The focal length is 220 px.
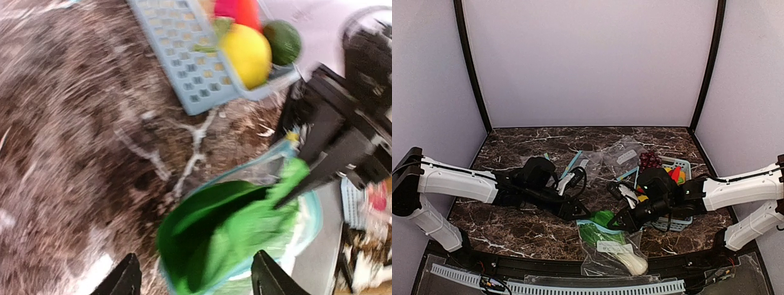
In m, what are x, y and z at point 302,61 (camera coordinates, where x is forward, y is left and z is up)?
(0.575, -0.323, 0.260)

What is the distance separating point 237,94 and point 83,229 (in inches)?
6.87

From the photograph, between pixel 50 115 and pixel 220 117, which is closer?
pixel 50 115

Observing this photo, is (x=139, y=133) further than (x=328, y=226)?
No

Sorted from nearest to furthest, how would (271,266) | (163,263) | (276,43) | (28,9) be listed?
(271,266) < (163,263) < (28,9) < (276,43)

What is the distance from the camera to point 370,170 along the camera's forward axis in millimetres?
137

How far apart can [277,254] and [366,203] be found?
0.59 meters

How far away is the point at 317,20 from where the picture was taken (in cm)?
46.8

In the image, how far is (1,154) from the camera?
4.70 inches

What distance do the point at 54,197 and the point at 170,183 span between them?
112mm

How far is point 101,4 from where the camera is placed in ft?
0.67

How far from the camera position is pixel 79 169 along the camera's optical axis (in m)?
0.16

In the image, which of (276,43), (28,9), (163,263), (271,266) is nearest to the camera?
(271,266)

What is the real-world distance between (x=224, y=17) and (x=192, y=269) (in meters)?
0.19

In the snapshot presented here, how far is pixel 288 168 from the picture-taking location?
128 millimetres

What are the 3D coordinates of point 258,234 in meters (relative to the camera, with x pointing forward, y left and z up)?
(0.136, -0.042, -0.058)

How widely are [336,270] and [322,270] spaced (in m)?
0.17

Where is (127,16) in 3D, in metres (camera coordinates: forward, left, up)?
(0.225, 0.083, 0.159)

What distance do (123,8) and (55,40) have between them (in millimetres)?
103

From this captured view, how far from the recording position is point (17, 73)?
0.14 metres

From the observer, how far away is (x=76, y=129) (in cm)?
16.6

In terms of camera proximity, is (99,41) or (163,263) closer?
(163,263)

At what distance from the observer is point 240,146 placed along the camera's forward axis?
1.002ft
